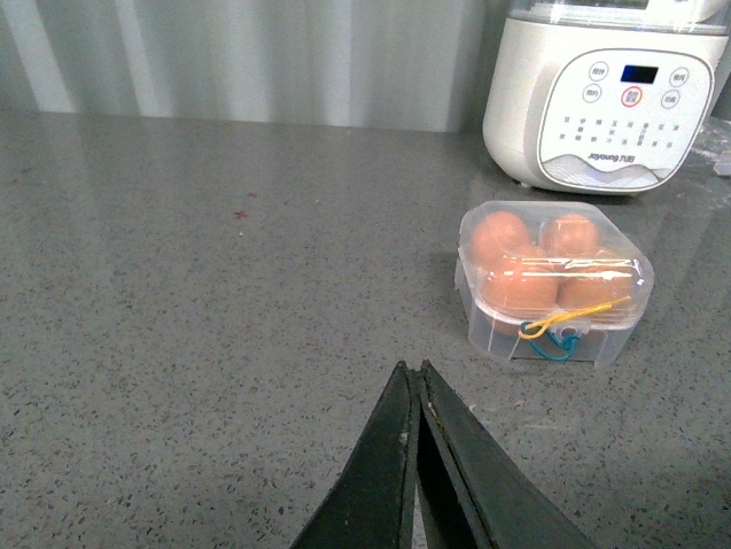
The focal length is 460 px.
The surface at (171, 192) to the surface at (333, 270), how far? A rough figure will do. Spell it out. twenty-three centimetres
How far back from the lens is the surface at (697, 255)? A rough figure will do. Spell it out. forty-two centimetres
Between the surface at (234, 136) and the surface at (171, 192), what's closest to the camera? the surface at (171, 192)
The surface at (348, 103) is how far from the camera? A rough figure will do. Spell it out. seventy-two centimetres
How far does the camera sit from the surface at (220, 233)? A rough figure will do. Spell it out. forty centimetres
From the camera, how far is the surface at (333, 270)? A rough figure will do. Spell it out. thirty-six centimetres
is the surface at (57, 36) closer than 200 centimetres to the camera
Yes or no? yes
